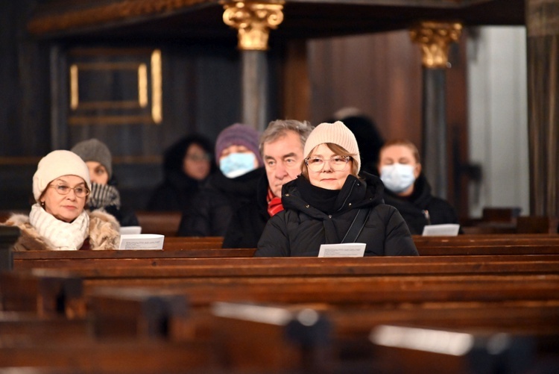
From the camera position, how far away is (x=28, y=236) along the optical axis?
11.5 metres

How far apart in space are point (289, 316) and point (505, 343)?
62 centimetres

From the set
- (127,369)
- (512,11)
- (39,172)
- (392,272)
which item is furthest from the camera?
(512,11)

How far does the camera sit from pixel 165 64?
23402 mm

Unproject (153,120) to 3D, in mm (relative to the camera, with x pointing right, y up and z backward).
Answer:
(-1400, 739, -23461)

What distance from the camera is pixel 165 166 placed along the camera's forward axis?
71.1 ft

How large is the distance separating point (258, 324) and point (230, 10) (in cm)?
1334

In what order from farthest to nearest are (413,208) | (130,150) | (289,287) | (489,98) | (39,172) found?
(489,98), (130,150), (413,208), (39,172), (289,287)

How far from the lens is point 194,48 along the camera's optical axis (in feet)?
77.4

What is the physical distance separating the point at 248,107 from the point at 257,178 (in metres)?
4.05

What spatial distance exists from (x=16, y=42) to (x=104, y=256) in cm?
1271

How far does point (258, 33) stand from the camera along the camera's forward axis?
61.6ft

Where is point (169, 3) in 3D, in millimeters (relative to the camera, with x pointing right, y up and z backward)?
(-997, 1662, -19081)

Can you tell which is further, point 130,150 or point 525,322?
point 130,150

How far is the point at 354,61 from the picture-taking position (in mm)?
25703

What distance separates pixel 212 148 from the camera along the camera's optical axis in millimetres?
22600

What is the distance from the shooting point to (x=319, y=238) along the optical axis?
10.7m

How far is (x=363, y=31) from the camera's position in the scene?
2201cm

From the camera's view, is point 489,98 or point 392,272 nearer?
point 392,272

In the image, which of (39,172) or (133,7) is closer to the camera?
(39,172)

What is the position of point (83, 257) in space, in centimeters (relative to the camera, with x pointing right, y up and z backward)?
(-97, -35, -1036)

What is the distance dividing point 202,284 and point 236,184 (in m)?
7.89

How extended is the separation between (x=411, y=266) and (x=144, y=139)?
14670mm
